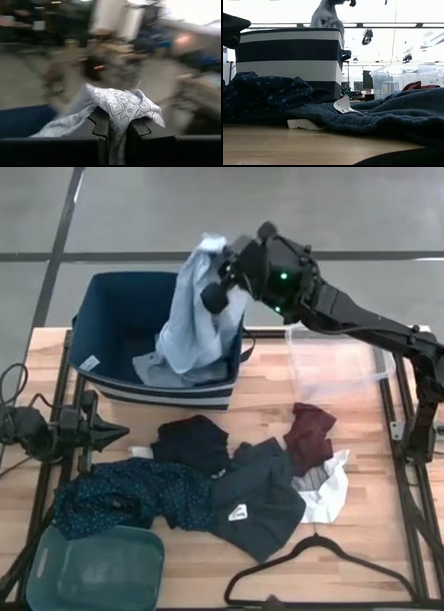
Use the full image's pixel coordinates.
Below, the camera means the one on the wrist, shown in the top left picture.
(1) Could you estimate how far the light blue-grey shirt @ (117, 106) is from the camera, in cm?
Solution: Around 8.1 centimeters.
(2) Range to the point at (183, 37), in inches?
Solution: Around 147.9 inches.
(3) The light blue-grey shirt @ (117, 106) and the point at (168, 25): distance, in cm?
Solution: Around 416.4 centimeters.
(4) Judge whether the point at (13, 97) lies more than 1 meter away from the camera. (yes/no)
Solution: Yes.
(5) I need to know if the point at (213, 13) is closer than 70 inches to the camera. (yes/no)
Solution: No.
